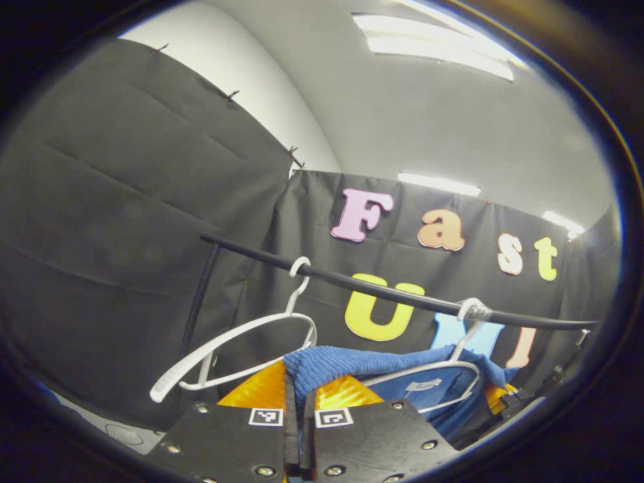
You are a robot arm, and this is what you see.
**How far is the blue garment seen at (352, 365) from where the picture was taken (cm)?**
11.7

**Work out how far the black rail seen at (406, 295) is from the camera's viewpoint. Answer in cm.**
26.6

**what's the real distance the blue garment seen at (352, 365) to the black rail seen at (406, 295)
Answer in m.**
0.176

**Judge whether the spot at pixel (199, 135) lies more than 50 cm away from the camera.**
Yes

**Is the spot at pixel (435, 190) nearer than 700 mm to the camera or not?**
No

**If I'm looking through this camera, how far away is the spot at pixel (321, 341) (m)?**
0.966

